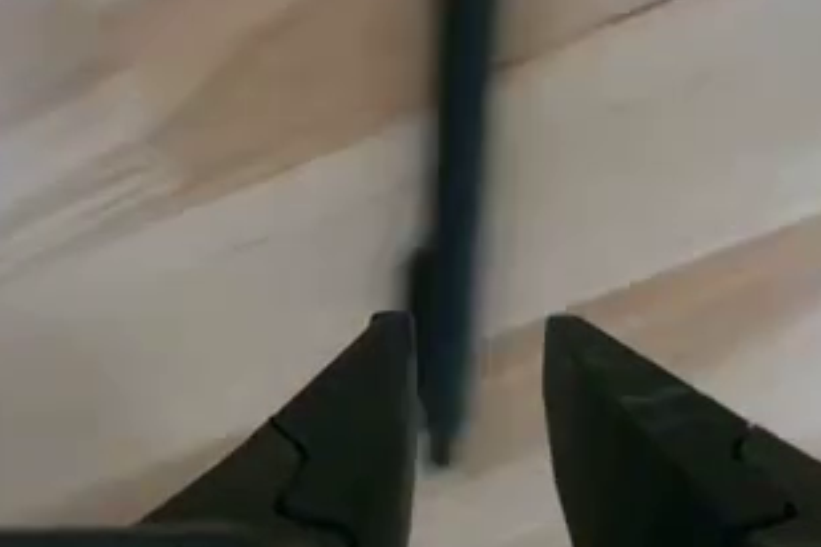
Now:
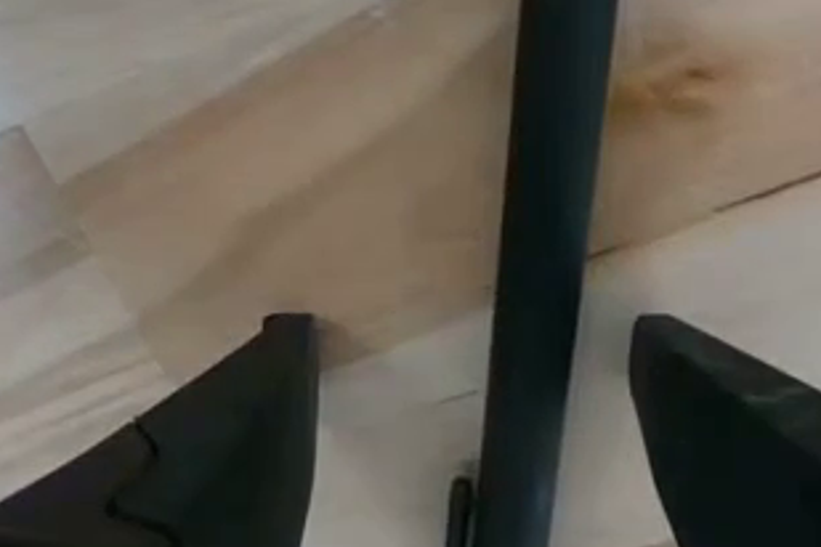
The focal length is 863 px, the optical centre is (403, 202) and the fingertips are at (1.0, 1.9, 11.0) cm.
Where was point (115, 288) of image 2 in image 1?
[139, 97]
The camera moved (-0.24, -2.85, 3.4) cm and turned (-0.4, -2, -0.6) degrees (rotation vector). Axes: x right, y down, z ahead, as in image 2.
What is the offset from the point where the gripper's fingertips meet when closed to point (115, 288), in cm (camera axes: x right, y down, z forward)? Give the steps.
Match in image 1: (139, 97)
Lens distortion: small
Without the rotation = (139, 97) rotated by (0.4, 2, 0.6) degrees = (173, 89)
Parallax in y = 89 - 288 = -199 px
Pixels from centre = 89 - 202 = -113 px
Depth = (focal length * move down - pixels from centre * move ahead) / parallax = (863 * (-2.85) - (-113) * 3.4) / (-199) = (-2459.55 - (-384.2)) / (-199) = -2075.35 / (-199) = 10.4 cm
Right of the camera = (x - centre x) * depth / focal length = (115 - 403) * 10.4 / 863 = -3.5 cm
Down from the camera = (y - centre y) * depth / focal length = (288 - 202) * 10.4 / 863 = 1.0 cm
From the fingertips = (right, down, depth) - fingertips = (-3.5, 1.0, 10.4) - (1.0, 1.9, 11.0) = (-4.5, -0.9, -0.6) cm
If I closed now, would that point be between the fingertips? maybe
